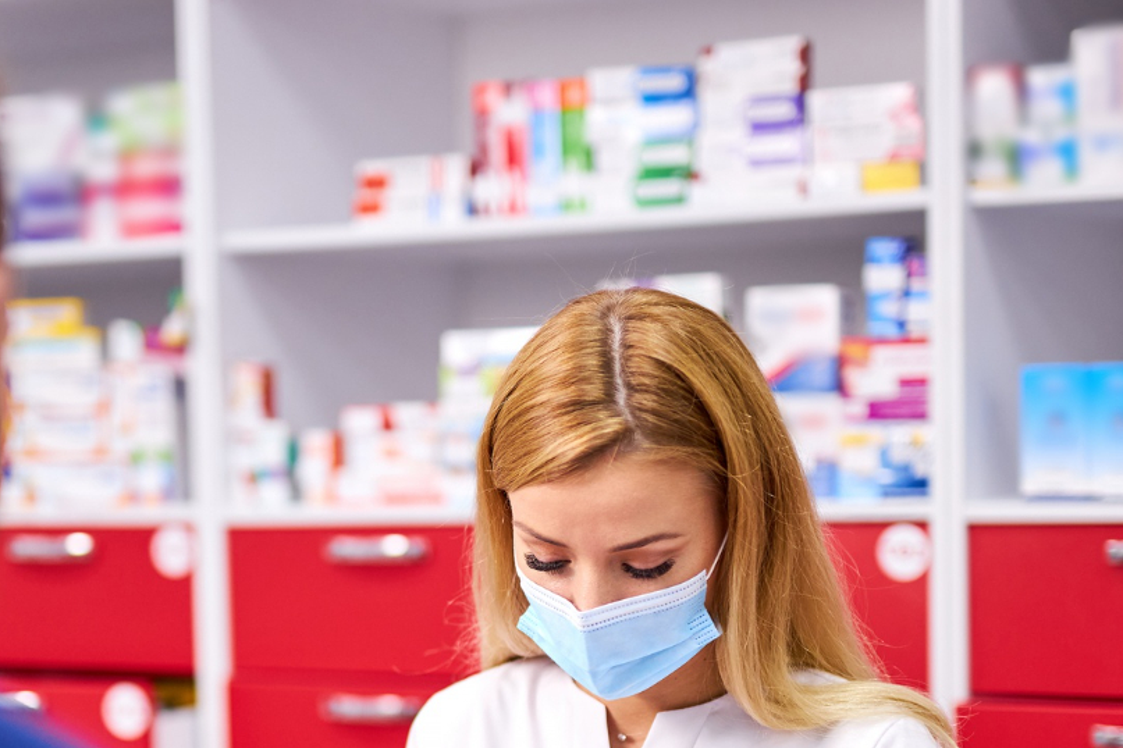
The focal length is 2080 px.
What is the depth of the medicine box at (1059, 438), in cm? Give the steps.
Opposite edges: (1054, 363), (1055, 497)
Physical size: about 17.7 cm
Size in the image = sqrt((1055 - 1054)^2 + (497 - 363)^2) = 134 px
Depth = focal length * physical size / size in the image = 2080 * 17.7 / 134 = 274.7 cm
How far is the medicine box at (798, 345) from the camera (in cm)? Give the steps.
Opposite edges: (792, 284), (792, 392)
Physical size: about 15.0 cm
Size in the image = 392 - 284 = 108 px
Depth = focal length * physical size / size in the image = 2080 * 15.0 / 108 = 288.9 cm
